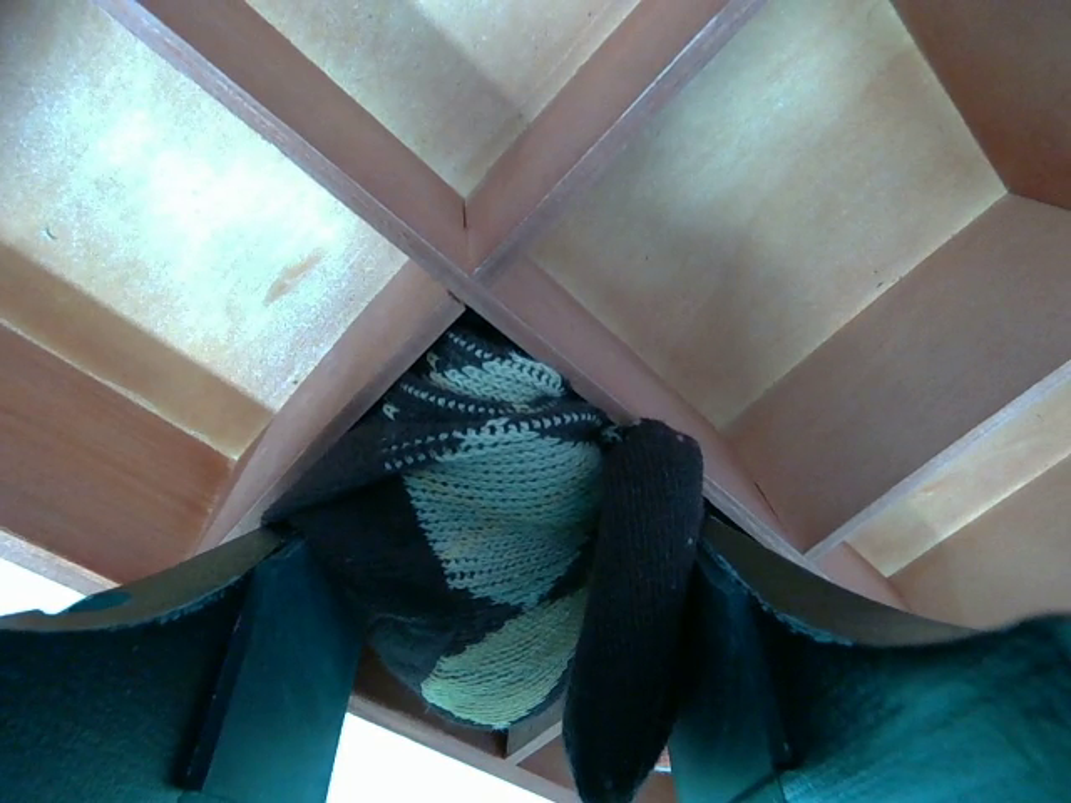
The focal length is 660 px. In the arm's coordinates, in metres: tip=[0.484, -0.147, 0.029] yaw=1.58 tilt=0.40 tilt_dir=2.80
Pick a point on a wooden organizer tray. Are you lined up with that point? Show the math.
Wooden organizer tray: pixel (261, 196)
Going straight down, the gripper lands at: (507, 483)
Gap right in the image ≈ -0.046 m
Gap up in the image ≈ 0.061 m
Image right, in the arm's axes = (cos(yaw), sin(yaw)) = (cos(1.58), sin(1.58)) = (-0.009, 1.000)
Image up, in the arm's axes = (-sin(yaw), cos(yaw)) = (-1.000, -0.009)
Move = gap right * image right + gap up * image up = -0.046 * (-0.009, 1.000) + 0.061 * (-1.000, -0.009) = (-0.061, -0.047) m
Target = tip + move = (0.484, -0.147) + (-0.061, -0.047) = (0.423, -0.194) m
Length of the move = sqrt((-0.061)^2 + (-0.047)^2) = 0.077 m
Lined up (within 0.02 m)? 0.077 >= 0.02, so no
